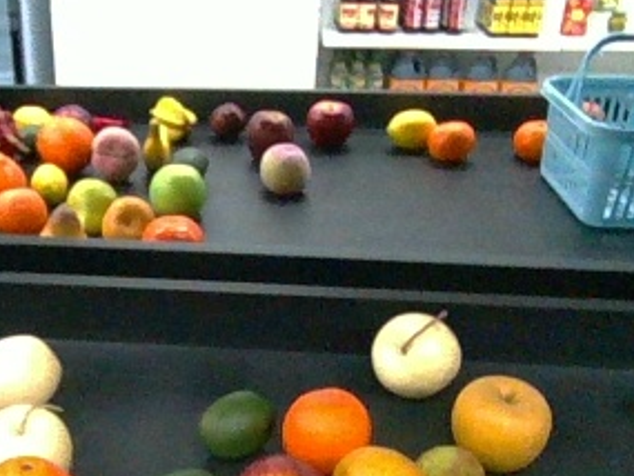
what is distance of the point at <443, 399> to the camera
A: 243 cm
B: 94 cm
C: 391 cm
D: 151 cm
B
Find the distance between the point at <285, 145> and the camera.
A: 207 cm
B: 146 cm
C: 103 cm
B
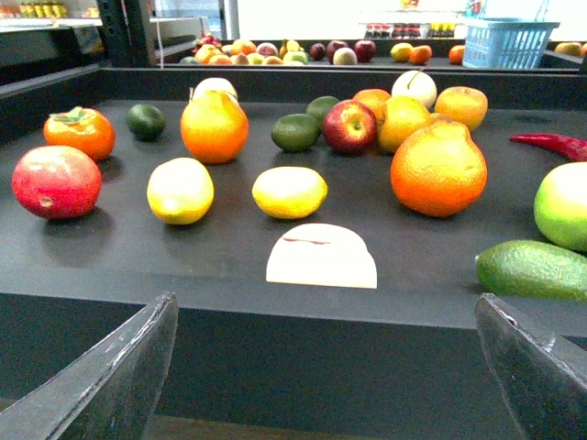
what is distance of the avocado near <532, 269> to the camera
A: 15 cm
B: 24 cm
B
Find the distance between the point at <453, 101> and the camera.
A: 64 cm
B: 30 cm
A
